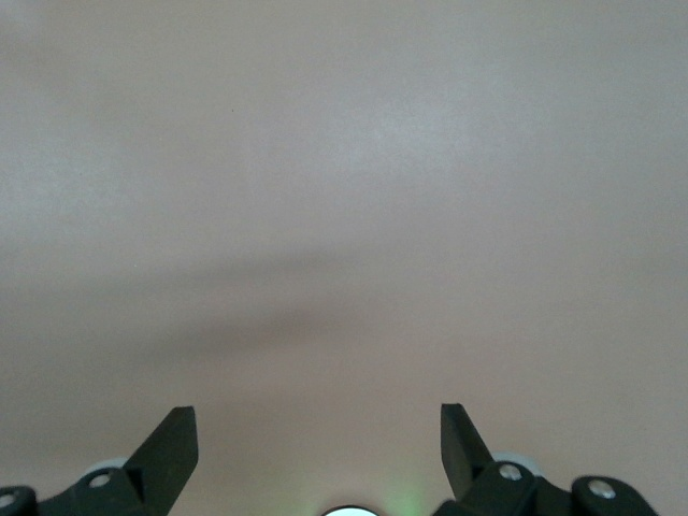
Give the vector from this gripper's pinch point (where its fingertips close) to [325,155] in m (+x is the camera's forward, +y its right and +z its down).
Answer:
(0.451, -0.021, -0.214)

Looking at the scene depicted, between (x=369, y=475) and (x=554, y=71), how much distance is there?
0.70 m

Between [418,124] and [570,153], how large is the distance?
0.749 feet

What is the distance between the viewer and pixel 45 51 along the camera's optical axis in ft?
1.92

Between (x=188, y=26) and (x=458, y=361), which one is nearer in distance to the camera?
(x=188, y=26)

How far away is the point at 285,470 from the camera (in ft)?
2.30

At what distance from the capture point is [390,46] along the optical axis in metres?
0.59

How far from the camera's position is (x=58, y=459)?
2.271ft

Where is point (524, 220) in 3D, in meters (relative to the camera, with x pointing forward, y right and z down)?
(0.626, 0.268, -0.059)

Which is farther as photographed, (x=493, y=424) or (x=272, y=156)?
(x=493, y=424)

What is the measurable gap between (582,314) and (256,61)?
624 millimetres

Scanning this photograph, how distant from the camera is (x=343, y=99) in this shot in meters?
0.60

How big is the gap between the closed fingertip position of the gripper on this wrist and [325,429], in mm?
570

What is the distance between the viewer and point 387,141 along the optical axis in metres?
0.61

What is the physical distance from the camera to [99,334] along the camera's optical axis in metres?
0.66

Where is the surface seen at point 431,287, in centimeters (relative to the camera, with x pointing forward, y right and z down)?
(64.6, 13.1, 4.3)

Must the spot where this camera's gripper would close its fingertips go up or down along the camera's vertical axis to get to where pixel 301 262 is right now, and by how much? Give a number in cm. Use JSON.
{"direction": "up", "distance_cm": 5.5}

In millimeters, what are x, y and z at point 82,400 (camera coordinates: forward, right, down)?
(676, -434, 231)

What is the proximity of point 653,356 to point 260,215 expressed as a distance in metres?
0.66

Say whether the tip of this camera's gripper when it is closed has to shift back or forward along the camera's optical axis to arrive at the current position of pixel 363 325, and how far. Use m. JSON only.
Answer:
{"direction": "forward", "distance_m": 0.493}

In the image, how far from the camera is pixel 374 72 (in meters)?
0.59

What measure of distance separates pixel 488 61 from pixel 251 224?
0.42m

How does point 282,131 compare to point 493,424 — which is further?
point 493,424

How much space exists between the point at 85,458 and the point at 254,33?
2.399ft

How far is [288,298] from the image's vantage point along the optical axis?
65.1cm
